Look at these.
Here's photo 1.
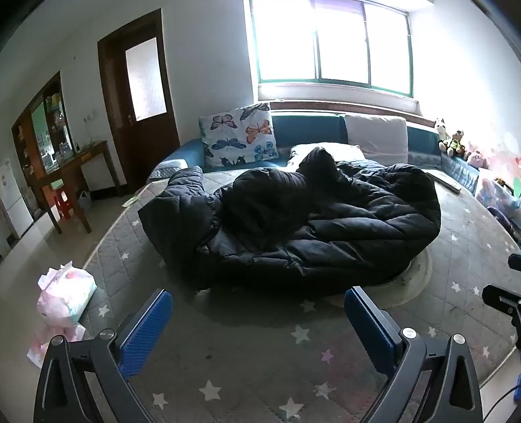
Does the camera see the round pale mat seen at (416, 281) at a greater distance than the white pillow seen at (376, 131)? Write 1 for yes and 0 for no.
0
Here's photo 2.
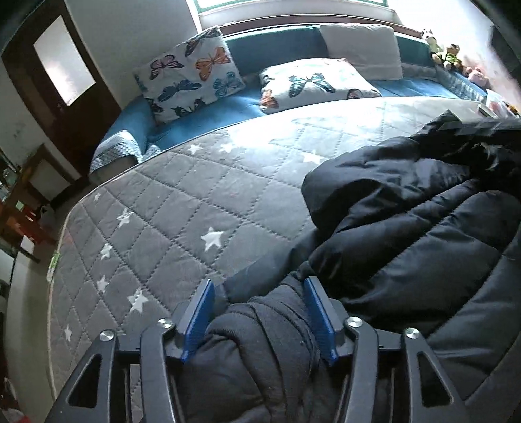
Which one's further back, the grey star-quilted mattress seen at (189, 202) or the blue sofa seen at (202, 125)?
blue sofa
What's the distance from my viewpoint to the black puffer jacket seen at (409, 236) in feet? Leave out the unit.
0.4
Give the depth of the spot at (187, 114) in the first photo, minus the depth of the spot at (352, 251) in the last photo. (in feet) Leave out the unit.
6.1
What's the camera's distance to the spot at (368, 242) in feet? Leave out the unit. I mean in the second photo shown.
0.4
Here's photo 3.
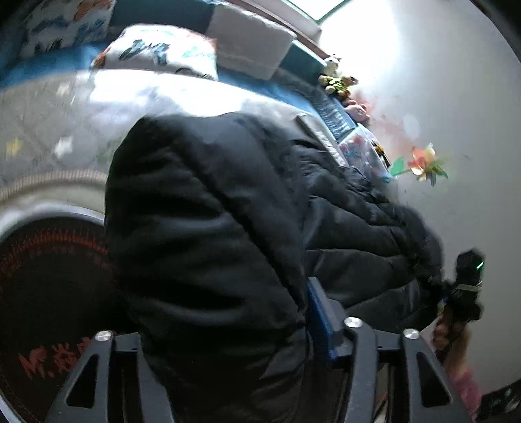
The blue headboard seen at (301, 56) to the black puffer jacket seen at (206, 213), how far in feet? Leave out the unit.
6.8
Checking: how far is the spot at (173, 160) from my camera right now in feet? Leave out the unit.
0.2
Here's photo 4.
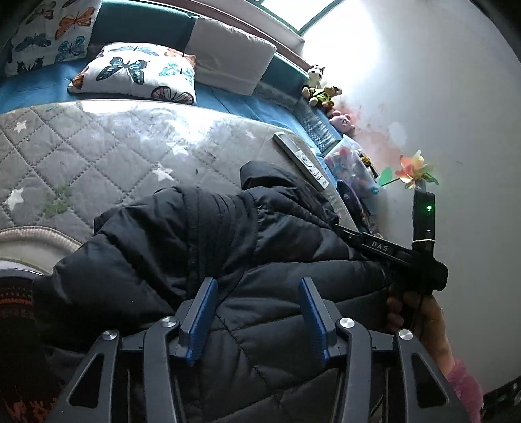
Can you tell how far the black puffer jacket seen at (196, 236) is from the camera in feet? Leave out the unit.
0.4
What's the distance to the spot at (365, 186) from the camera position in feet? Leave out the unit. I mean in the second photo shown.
0.5
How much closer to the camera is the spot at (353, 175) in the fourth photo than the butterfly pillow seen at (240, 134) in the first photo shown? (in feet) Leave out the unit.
1.0
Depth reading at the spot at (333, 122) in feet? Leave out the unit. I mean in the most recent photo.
5.6
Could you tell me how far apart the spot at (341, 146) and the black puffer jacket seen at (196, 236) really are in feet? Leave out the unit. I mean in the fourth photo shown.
5.5
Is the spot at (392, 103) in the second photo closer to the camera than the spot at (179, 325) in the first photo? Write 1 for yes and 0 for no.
0
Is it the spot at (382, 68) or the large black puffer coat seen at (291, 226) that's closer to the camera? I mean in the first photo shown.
large black puffer coat seen at (291, 226)
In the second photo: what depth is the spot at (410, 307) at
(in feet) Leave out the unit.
0.3
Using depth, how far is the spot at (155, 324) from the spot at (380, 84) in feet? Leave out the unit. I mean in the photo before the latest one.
7.5
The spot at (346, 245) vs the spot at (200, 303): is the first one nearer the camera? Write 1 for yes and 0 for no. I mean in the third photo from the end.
0
